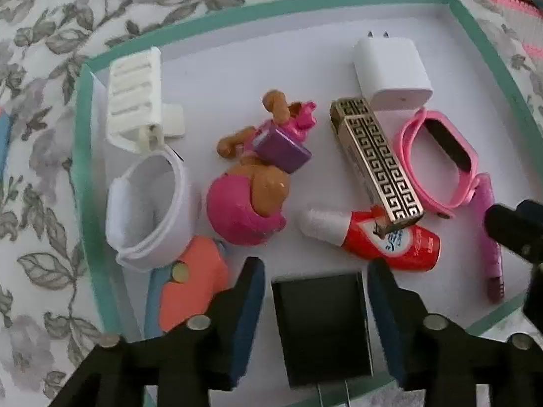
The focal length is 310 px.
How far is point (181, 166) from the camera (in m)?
0.14
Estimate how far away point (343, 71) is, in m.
0.20
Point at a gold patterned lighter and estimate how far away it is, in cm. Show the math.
Position in the image: (357, 130)
Endpoints: (355, 170), (394, 154)
Span in the image = sqrt((394 - 355)^2 + (170 - 154)^2) = 42 px
Physical span: about 2.2 cm
Distance = focal length * physical span / span in the image = 310 * 2.2 / 42 = 16.2 cm
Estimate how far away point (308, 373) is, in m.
0.12
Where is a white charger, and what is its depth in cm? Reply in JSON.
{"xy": [390, 72], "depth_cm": 17.1}
